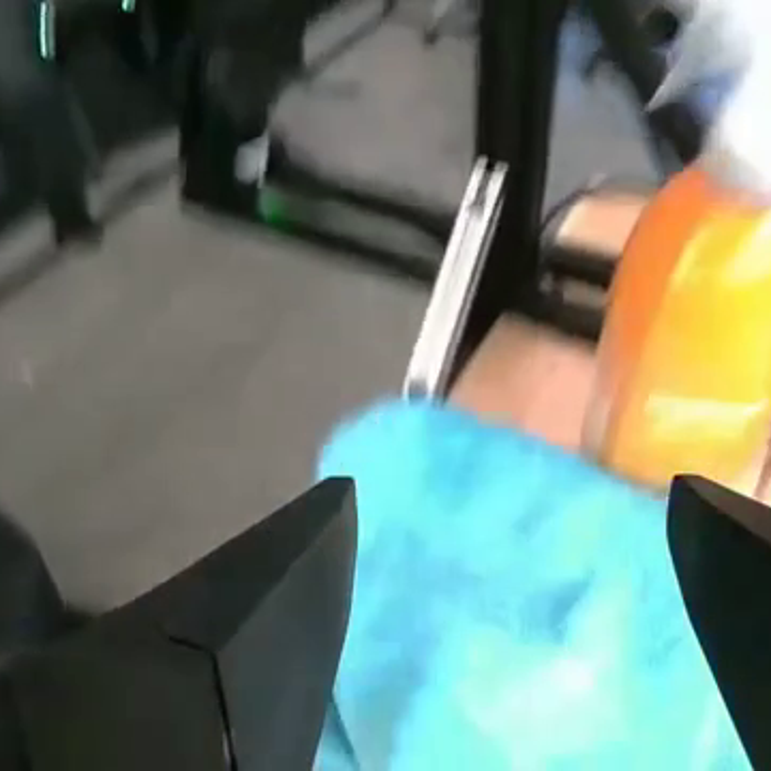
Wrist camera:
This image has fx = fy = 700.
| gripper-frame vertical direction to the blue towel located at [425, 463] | down |
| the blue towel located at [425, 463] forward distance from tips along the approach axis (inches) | 8.5 |
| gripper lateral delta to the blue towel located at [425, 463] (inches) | 1.1 to the left |
